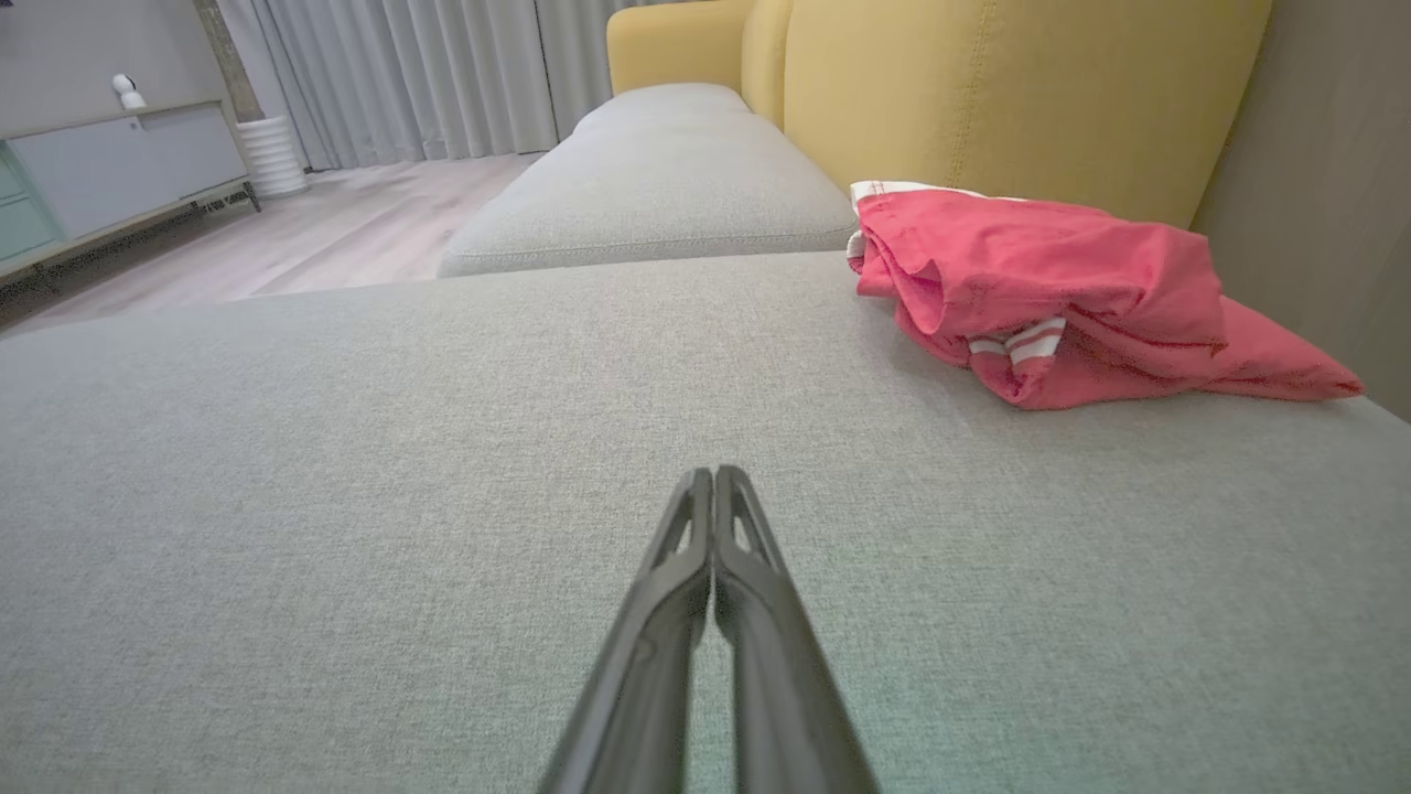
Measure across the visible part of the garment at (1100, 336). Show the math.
Real size ≈ 8.3 cm
Edge pixels: (1092, 402), (1117, 218)
Apparent size = √((1117 − 1092)² + (402 − 218)²) = 186 px
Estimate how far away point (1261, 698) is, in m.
0.152
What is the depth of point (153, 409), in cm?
28.5
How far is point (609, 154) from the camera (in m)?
0.915
